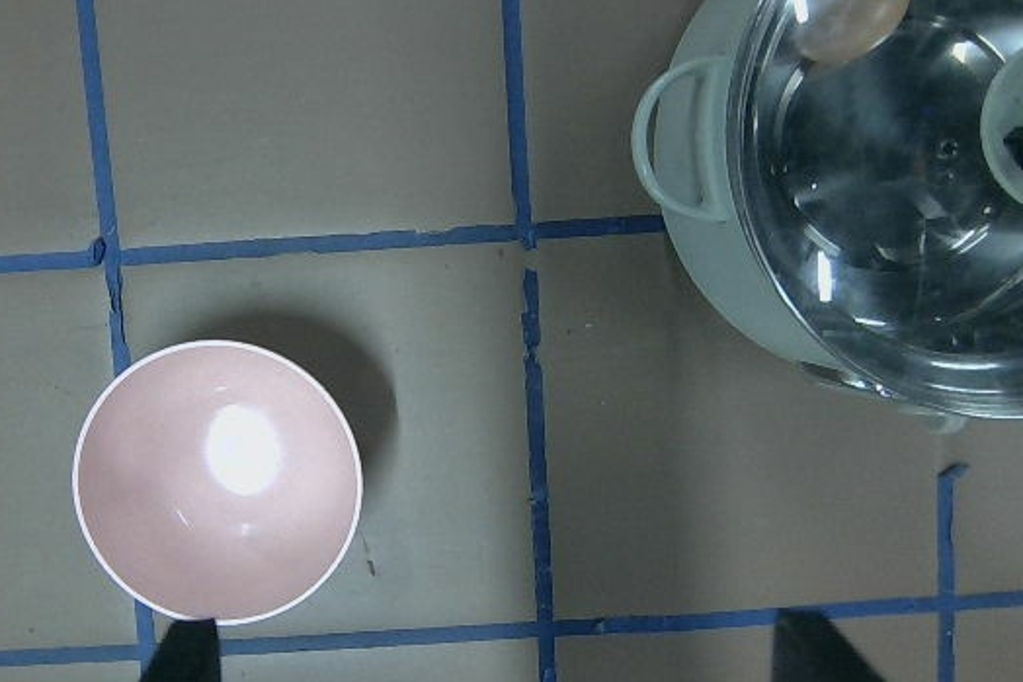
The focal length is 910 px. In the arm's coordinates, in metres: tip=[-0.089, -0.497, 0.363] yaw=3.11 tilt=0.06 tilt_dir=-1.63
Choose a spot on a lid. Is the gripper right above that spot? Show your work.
Lid: at (885, 129)
Going straight down, the gripper lands at: (445, 380)
Gap right in the picture ≈ 0.231 m
Gap up in the picture ≈ 0.133 m
Picture right, in the arm's axes = (cos(yaw), sin(yaw)) = (cos(3.11), sin(3.11)) = (-1.000, 0.032)
Picture up, in the arm's axes = (-sin(yaw), cos(yaw)) = (-0.032, -1.000)
Move = gap right · picture right + gap up · picture up = 0.231 · (-1.000, 0.032) + 0.133 · (-0.032, -1.000) = (-0.235, -0.126) m
Target = tip + move = (-0.089, -0.497) + (-0.235, -0.126) = (-0.324, -0.623) m
Distance to move = √((-0.235)² + (-0.126)²) = 0.267 m
Lined up (within 0.02 m)? 0.267 ≥ 0.02, so no
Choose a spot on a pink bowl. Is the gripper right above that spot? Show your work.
Pink bowl: at (215, 481)
Going straight down, the gripper lands at: (445, 380)
Gap right in the picture ≈ -0.135 m
Gap up in the picture ≈ -0.056 m
Picture right, in the arm's axes = (cos(yaw), sin(yaw)) = (cos(3.11), sin(3.11)) = (-1.000, 0.032)
Picture up, in the arm's axes = (-sin(yaw), cos(yaw)) = (-0.032, -1.000)
Move = gap right · picture right + gap up · picture up = -0.135 · (-1.000, 0.032) + (-0.056) · (-0.032, -1.000) = (0.137, 0.052) m
Target = tip + move = (-0.089, -0.497) + (0.137, 0.052) = (0.048, -0.445) m
Distance to move = √(0.137² + 0.052²) = 0.147 m
Lined up (within 0.02 m)? 0.147 ≥ 0.02, so no
